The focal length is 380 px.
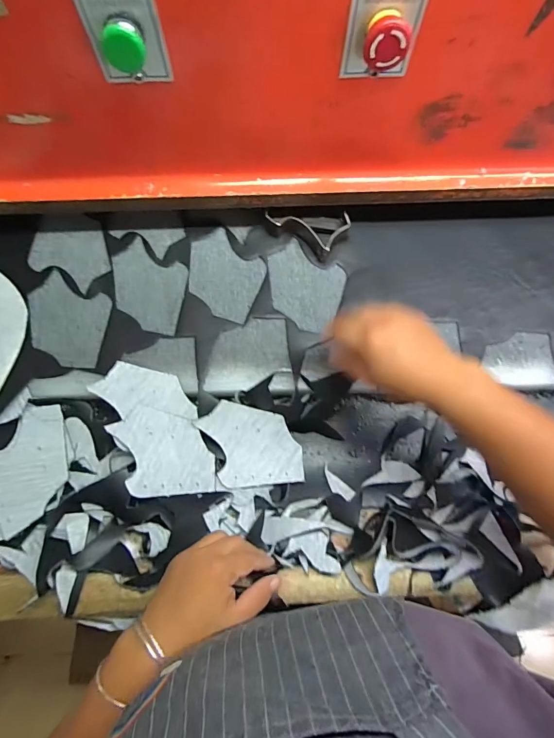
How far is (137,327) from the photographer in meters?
0.493

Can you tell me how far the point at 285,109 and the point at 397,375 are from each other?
359mm

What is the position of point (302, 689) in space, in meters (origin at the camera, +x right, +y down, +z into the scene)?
(0.015, 0.189, 0.227)

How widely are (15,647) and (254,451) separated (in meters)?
1.310

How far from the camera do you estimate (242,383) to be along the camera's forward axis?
479 millimetres

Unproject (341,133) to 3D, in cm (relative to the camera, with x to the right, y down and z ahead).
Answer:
(7.8, -28.5, 46.5)

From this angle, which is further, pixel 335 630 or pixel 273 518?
pixel 273 518

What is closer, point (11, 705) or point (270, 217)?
point (270, 217)

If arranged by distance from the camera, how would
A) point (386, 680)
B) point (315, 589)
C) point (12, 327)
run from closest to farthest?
point (386, 680), point (315, 589), point (12, 327)

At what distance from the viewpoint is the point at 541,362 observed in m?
0.494

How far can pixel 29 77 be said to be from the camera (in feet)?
1.516

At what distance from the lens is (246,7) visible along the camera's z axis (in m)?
0.400

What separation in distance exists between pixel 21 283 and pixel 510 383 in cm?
64.5

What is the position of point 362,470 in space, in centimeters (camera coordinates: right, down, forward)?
(10.7, 12.8, 48.2)

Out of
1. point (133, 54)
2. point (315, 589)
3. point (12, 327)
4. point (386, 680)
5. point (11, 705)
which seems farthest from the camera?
point (11, 705)

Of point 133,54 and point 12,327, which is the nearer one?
point 133,54

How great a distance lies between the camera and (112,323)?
1.626 feet

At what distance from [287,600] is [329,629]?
0.488 ft

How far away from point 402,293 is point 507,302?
14.2 cm

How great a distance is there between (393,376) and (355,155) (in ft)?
0.977

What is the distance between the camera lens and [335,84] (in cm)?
43.2

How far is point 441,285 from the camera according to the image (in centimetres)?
50.8

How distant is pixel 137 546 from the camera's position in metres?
0.437
